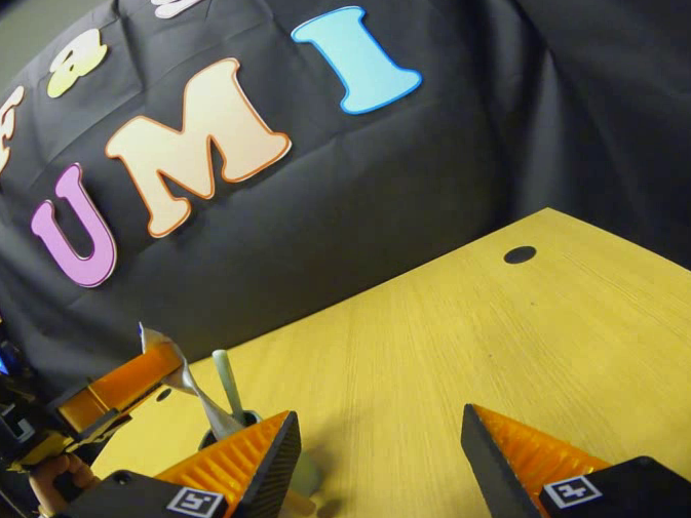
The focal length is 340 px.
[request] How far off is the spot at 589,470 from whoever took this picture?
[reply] Roughly 61 millimetres
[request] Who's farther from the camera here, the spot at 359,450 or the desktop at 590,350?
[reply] The spot at 359,450
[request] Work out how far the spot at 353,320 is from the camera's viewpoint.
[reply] Roughly 558 millimetres
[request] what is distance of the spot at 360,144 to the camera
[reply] Roughly 604 millimetres
